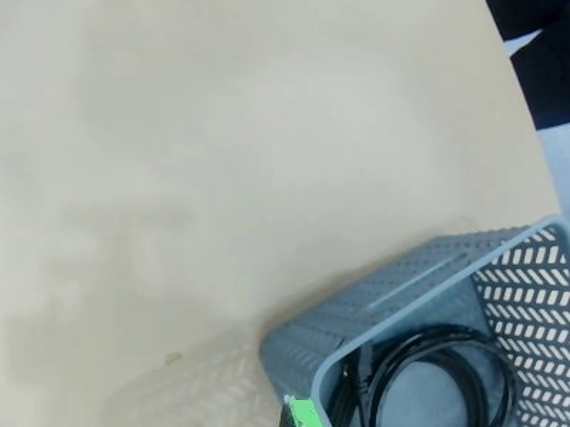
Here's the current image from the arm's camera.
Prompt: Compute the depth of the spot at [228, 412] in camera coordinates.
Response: 35 centimeters

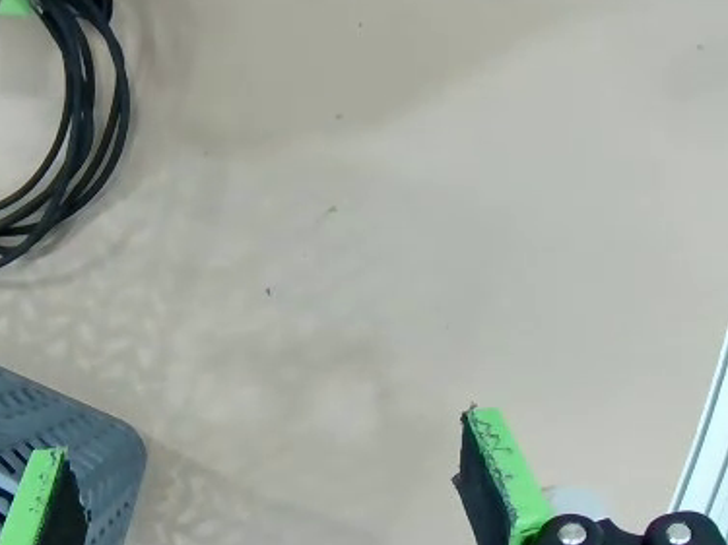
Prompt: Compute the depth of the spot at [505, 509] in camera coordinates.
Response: 11 centimeters

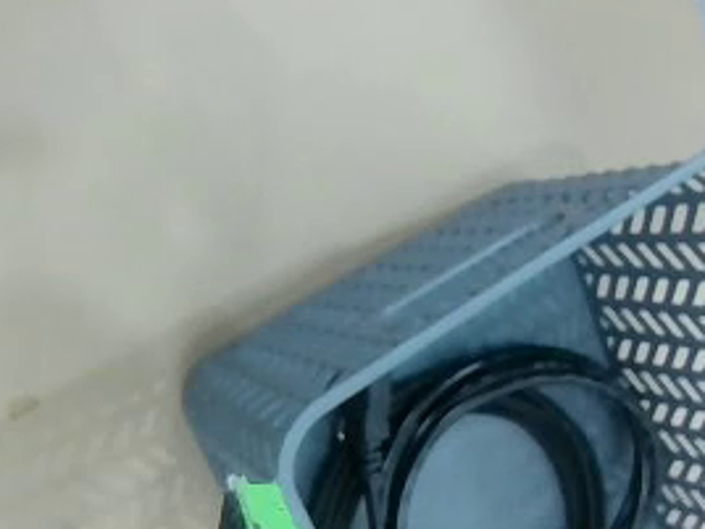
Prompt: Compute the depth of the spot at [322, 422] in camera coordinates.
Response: 41 centimeters

